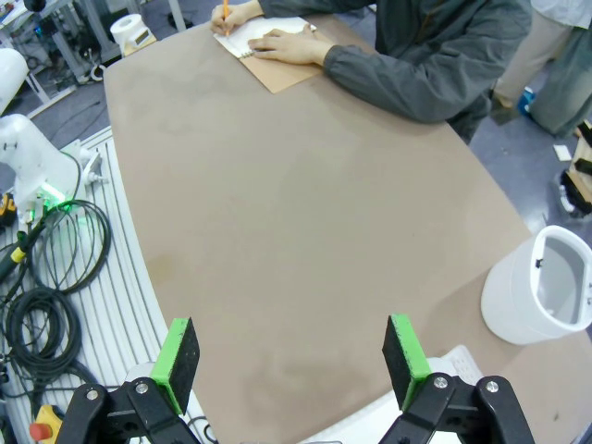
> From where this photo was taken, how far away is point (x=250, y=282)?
47.2 cm.
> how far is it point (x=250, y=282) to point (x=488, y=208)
41.1 cm.
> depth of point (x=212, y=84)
63.6 cm.
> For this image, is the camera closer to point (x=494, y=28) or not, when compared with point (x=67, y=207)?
Yes.
